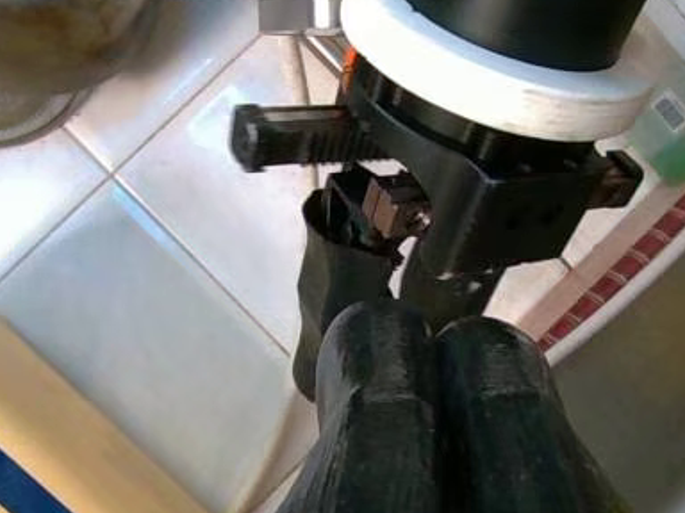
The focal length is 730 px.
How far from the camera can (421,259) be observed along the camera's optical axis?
0.163 m

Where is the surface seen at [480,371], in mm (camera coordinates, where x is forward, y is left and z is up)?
(81, -16, -13)

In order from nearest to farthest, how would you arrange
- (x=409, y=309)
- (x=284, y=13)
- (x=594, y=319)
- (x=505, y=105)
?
(x=409, y=309) < (x=505, y=105) < (x=284, y=13) < (x=594, y=319)

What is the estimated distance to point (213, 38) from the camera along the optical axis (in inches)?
21.05

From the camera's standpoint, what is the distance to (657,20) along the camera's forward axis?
540 millimetres

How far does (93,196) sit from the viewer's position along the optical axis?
52.1 centimetres

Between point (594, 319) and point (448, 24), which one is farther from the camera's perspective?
point (594, 319)

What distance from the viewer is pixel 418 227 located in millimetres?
172

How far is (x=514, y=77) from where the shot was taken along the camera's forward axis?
5.04 inches

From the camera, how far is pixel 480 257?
0.507ft

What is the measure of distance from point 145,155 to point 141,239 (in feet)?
0.197

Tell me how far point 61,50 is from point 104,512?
0.264 meters

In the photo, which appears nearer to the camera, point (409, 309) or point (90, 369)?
point (409, 309)

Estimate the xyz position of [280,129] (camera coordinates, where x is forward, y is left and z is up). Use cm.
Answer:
(20.4, 1.7, 3.5)

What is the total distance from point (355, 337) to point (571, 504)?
0.035m

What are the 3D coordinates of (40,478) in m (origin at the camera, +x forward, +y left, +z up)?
(0.342, 0.145, -0.107)

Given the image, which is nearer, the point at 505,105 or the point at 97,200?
the point at 505,105

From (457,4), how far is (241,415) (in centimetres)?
42.2

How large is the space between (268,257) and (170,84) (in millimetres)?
142

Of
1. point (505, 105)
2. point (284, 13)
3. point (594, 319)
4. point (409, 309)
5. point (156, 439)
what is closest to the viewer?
point (409, 309)

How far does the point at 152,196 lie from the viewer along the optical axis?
0.523 metres

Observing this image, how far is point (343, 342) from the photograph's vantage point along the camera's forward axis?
8.8 centimetres

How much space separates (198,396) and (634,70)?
42.7cm
